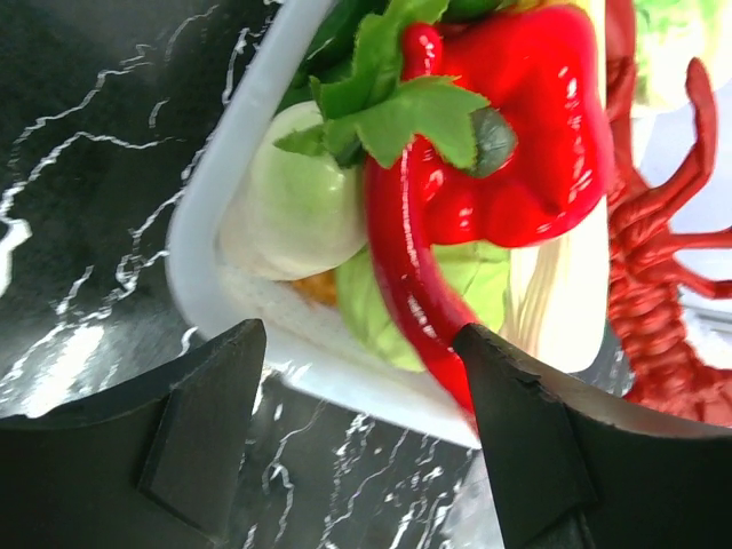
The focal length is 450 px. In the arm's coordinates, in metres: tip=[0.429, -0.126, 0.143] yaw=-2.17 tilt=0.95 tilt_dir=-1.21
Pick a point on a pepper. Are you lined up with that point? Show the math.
Pepper: pixel (532, 60)
Going straight down, the gripper lands at: (216, 285)
Gap right in the picture ~ 0.019 m
Gap up in the picture ~ 0.081 m
Picture right, in the arm's axes = (cos(yaw), sin(yaw)) = (cos(-2.17), sin(-2.17)) = (-0.564, -0.826)
Picture up, in the arm's axes = (-sin(yaw), cos(yaw)) = (0.826, -0.564)
Move = gap right * picture right + gap up * picture up = 0.019 * (-0.564, -0.826) + 0.081 * (0.826, -0.564) = (0.056, -0.061) m
Goal = tip + move = (0.429, -0.126) + (0.056, -0.061) = (0.485, -0.187) m
Length of the move = sqrt(0.056**2 + (-0.061)**2) = 0.083 m
Lined up (within 0.02 m)? 0.083 >= 0.02, so no
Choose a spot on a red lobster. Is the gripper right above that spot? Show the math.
Red lobster: pixel (675, 383)
Going straight down, the gripper lands at: (216, 285)
Gap right in the picture ~ 0.198 m
Gap up in the picture ~ -0.052 m
Picture right, in the arm's axes = (cos(yaw), sin(yaw)) = (cos(-2.17), sin(-2.17)) = (-0.564, -0.826)
Picture up, in the arm's axes = (-sin(yaw), cos(yaw)) = (0.826, -0.564)
Move = gap right * picture right + gap up * picture up = 0.198 * (-0.564, -0.826) + (-0.052) * (0.826, -0.564) = (-0.155, -0.134) m
Goal = tip + move = (0.429, -0.126) + (-0.155, -0.134) = (0.274, -0.260) m
Length of the move = sqrt((-0.155)**2 + (-0.134)**2) = 0.205 m
Lined up (within 0.02 m)? 0.205 >= 0.02, so no
